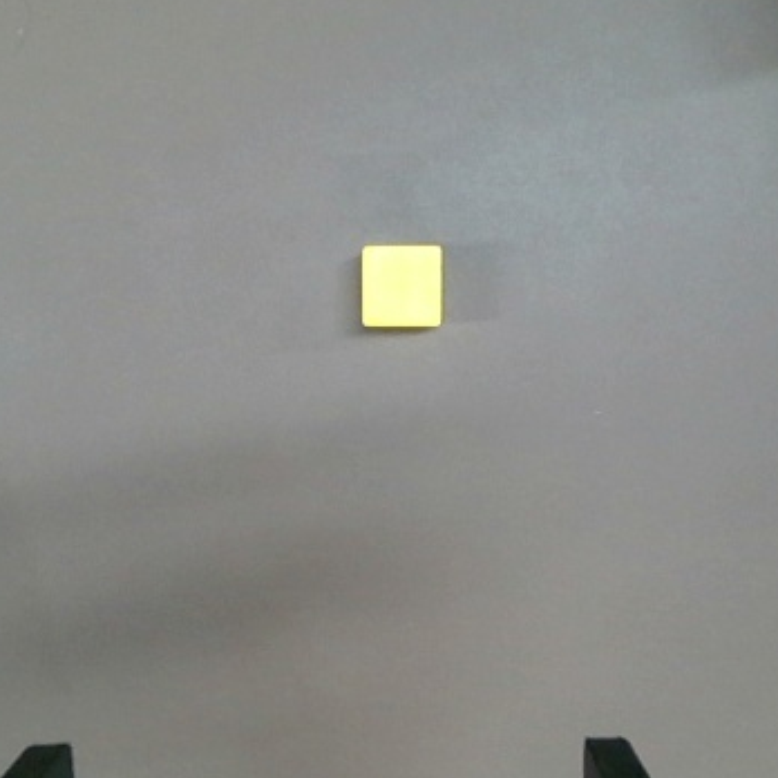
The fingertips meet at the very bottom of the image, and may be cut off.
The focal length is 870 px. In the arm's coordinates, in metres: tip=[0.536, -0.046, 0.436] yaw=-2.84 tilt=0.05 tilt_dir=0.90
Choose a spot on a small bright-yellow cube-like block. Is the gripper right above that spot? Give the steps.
Small bright-yellow cube-like block: pixel (399, 271)
Spot straight below the gripper: (393, 435)
Offset right in the picture: about 0.005 m
Offset up in the picture: about 0.110 m
Picture right, in the arm's axes = (cos(yaw), sin(yaw)) = (cos(-2.84), sin(-2.84)) = (-0.955, -0.297)
Picture up, in the arm's axes = (-sin(yaw), cos(yaw)) = (0.297, -0.955)
Move = offset right * picture right + offset up * picture up = 0.005 * (-0.955, -0.297) + 0.110 * (0.297, -0.955) = (0.028, -0.107) m
Target = tip + move = (0.536, -0.046) + (0.028, -0.107) = (0.564, -0.153) m
Distance to move = sqrt(0.028^2 + (-0.107)^2) = 0.111 m
Lined up (within 0.02 m)? 0.111 >= 0.02, so no
